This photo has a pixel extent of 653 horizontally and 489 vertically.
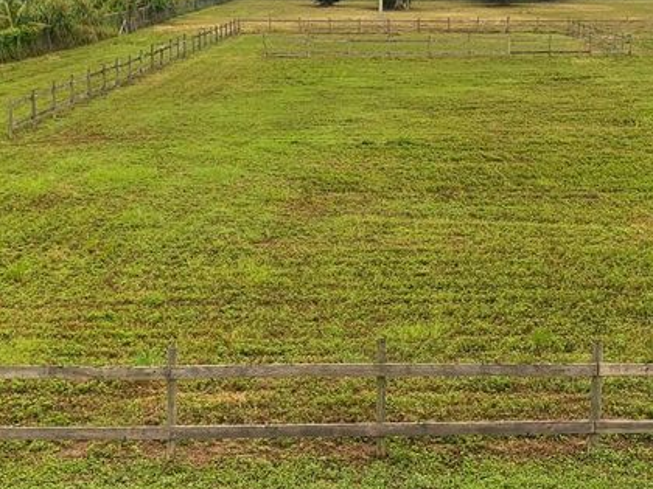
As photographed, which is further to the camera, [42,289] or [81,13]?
[81,13]

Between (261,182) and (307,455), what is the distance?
10491 millimetres

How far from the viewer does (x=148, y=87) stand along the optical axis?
3246 centimetres

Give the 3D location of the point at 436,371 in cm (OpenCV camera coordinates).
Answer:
(108, 121, 882)

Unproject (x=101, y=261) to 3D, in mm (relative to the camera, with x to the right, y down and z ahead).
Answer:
(-3564, 217, 14893)

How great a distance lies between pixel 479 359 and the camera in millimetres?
11032

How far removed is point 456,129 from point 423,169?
4365 millimetres

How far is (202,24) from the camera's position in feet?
201

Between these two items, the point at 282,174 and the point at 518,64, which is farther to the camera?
the point at 518,64

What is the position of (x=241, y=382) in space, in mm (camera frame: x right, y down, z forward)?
(-966, 1582, 10960)

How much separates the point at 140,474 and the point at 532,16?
61415mm

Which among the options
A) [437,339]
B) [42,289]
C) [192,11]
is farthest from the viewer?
[192,11]

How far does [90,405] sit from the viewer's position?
34.4ft

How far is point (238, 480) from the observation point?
8920 millimetres

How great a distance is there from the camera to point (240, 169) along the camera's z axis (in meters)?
20.2

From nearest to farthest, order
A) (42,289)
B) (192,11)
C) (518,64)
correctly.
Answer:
(42,289)
(518,64)
(192,11)

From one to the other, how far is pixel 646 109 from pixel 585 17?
3920 cm

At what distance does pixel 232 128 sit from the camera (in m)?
24.9

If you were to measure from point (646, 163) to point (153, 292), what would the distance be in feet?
39.0

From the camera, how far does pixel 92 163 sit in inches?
828

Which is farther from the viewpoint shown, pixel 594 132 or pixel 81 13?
pixel 81 13

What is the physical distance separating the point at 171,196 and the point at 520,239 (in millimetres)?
7137

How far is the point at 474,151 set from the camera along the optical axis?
21.3 m
